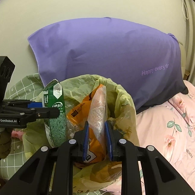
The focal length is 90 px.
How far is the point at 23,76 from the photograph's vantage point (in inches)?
12.95

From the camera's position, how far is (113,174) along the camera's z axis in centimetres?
7.6

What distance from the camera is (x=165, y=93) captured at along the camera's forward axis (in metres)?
0.563

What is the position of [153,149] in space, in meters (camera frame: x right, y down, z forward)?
(0.049, 0.045, 0.062)

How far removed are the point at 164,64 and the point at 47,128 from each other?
0.657 metres

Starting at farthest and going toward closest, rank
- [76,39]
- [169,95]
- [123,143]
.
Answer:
[169,95], [76,39], [123,143]

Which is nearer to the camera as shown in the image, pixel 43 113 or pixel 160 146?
pixel 43 113

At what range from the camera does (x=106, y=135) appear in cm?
9.1

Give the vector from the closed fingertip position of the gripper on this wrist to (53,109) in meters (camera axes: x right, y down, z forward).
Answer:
(-0.073, -0.021, 0.012)

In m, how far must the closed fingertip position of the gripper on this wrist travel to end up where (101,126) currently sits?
0.026

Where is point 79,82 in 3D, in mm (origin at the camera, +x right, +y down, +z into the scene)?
(-43, -37, 216)

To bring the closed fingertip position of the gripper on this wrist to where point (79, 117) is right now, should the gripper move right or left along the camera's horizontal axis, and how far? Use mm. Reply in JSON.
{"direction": "left", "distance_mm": 30}

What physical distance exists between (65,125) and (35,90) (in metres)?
0.296

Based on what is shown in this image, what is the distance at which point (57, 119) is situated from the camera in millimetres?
147

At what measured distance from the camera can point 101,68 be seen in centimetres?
31.7

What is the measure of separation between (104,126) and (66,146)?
0.171 feet

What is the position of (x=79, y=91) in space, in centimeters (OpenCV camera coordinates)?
(-3.9, -1.3, 20.4)

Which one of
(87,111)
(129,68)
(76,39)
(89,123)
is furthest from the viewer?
(129,68)

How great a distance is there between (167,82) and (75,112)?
65.0cm

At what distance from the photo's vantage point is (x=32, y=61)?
32.0cm

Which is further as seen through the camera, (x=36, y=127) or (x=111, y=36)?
(x=111, y=36)

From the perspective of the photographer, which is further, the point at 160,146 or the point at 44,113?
the point at 160,146

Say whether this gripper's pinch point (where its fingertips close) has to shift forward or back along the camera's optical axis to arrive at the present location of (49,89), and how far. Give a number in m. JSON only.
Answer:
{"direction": "forward", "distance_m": 0.020}

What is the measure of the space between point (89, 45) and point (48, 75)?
17.3 centimetres

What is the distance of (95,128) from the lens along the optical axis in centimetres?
10.0

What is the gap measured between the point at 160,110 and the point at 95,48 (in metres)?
0.500

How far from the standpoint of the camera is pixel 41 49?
26.6 cm
